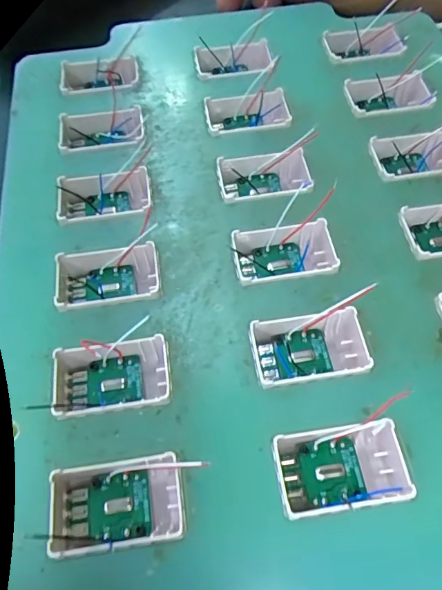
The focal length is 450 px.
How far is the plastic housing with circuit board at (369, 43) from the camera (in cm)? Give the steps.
Opposite edges: (325, 48), (402, 39)
Actual size ~ 3.3 cm
Size in the image = sqrt((402 - 325)**2 + (48 - 39)**2) = 78 px
Depth = focal length * actual size / size in the image = 450 * 3.3 / 78 = 19.0 cm
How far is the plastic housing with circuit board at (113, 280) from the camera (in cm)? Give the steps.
Opposite edges: (54, 283), (160, 268)
Actual size ~ 3.3 cm
Size in the image = sqrt((160 - 54)**2 + (283 - 268)**2) = 107 px
Depth = focal length * actual size / size in the image = 450 * 3.3 / 107 = 13.9 cm
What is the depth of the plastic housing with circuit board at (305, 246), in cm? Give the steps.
Opposite edges: (233, 261), (334, 246)
Actual size ~ 3.2 cm
Size in the image = sqrt((334 - 233)**2 + (261 - 246)**2) = 102 px
Depth = focal length * actual size / size in the image = 450 * 3.2 / 102 = 14.1 cm
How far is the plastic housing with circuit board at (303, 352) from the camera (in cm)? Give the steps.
Opposite edges: (252, 358), (365, 340)
Actual size ~ 3.3 cm
Size in the image = sqrt((365 - 252)**2 + (358 - 340)**2) = 114 px
Depth = focal length * actual size / size in the image = 450 * 3.3 / 114 = 13.0 cm
